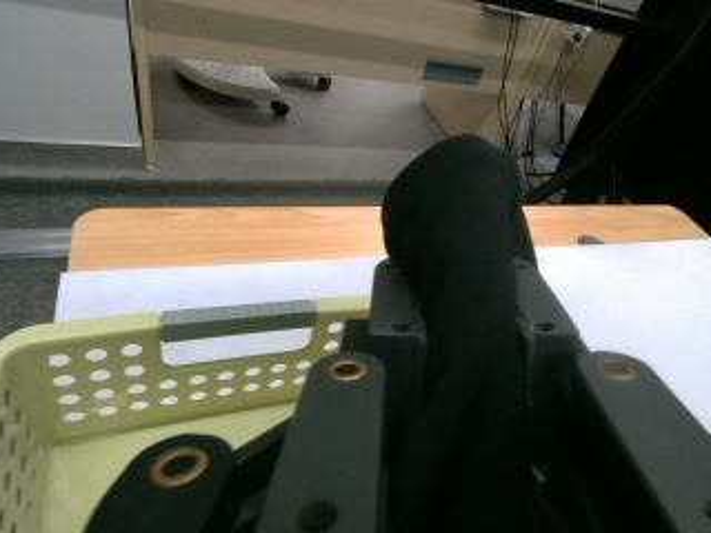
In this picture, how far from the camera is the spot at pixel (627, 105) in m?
The distance from the camera to the spot at pixel (627, 105) is 1.367 meters.
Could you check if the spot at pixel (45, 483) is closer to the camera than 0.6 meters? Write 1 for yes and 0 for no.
1
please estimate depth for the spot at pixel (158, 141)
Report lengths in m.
Seen from the camera, the spot at pixel (158, 141) lies at a depth of 1.521 meters.
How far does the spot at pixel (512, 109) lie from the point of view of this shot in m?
By my estimate, the spot at pixel (512, 109) is 1.659 meters from the camera.
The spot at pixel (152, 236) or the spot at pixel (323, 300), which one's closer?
Of the spot at pixel (323, 300) and the spot at pixel (152, 236), nearest the camera position is the spot at pixel (323, 300).
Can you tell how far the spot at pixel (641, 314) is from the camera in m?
From where the picture was taken, the spot at pixel (641, 314) is about 0.465 meters away.
